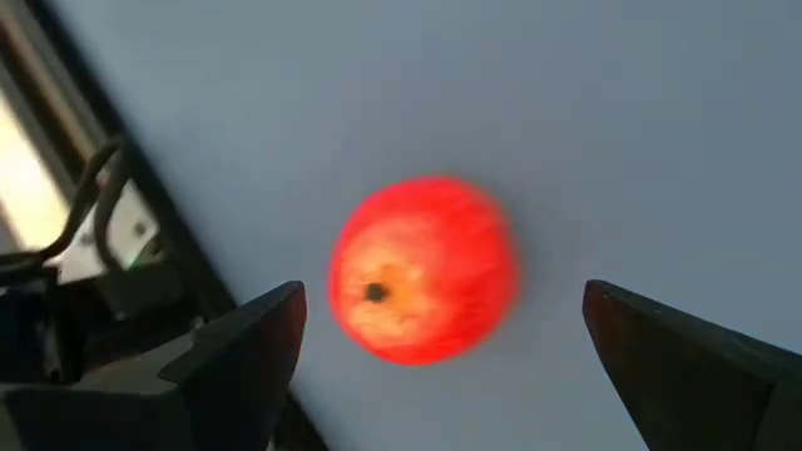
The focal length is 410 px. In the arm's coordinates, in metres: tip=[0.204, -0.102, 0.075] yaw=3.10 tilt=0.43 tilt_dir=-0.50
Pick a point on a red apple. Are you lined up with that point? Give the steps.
Red apple: at (425, 268)
Where the gripper would land: (478, 262)
Gap right in the image ~ -0.017 m
Gap up in the image ~ -0.002 m
Image right, in the arm's axes = (cos(yaw), sin(yaw)) = (cos(3.10), sin(3.10)) = (-0.999, 0.042)
Image up, in the arm's axes = (-sin(yaw), cos(yaw)) = (-0.042, -0.999)
Move = gap right * image right + gap up * image up = -0.017 * (-0.999, 0.042) + (-0.002) * (-0.042, -0.999) = (0.017, 0.001) m
Target = tip + move = (0.204, -0.102) + (0.017, 0.001) = (0.221, -0.101) m
Distance to move = sqrt(0.017**2 + 0.001**2) = 0.017 m
Lined up (within 0.02 m)? 0.017 < 0.02, so yes
